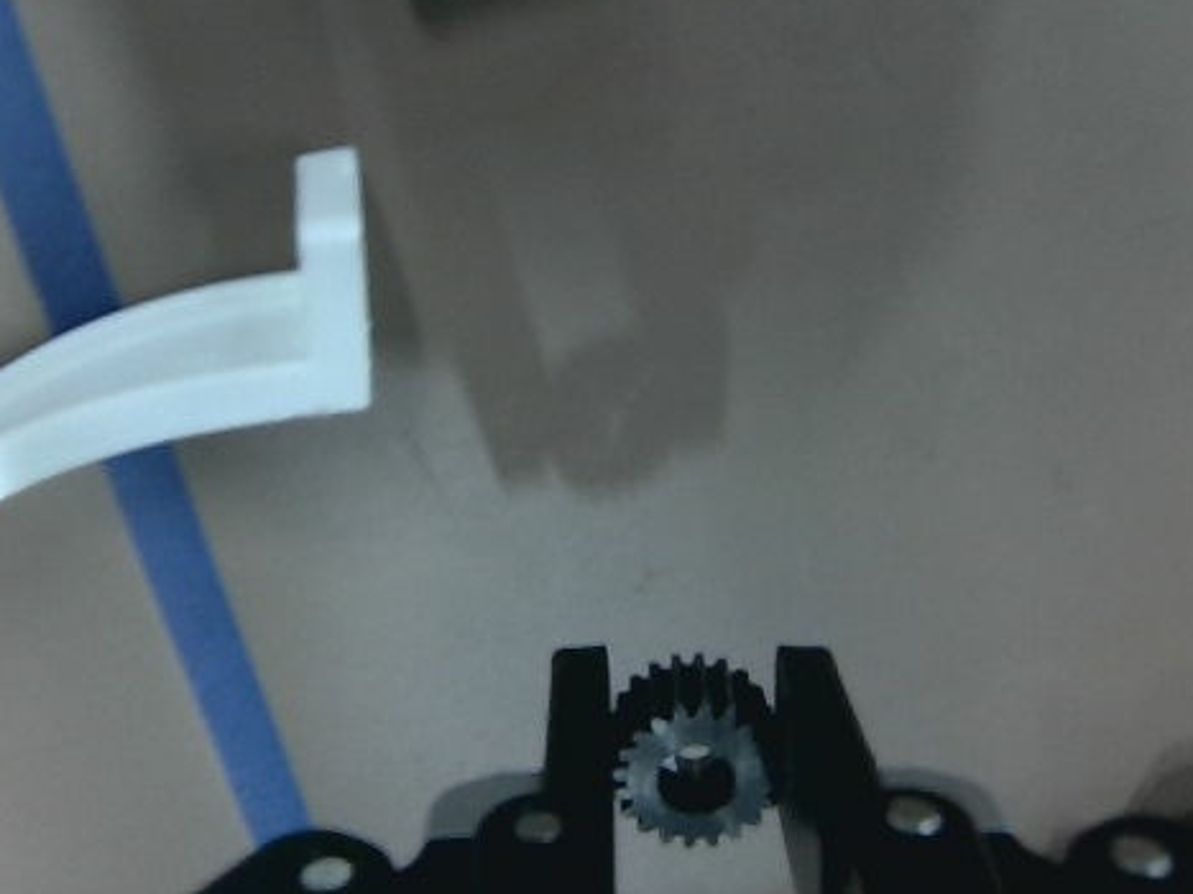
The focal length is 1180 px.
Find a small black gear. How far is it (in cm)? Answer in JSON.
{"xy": [691, 719], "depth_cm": 14.2}
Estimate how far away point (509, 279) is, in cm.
16.9
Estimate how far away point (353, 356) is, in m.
0.146
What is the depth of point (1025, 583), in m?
0.205
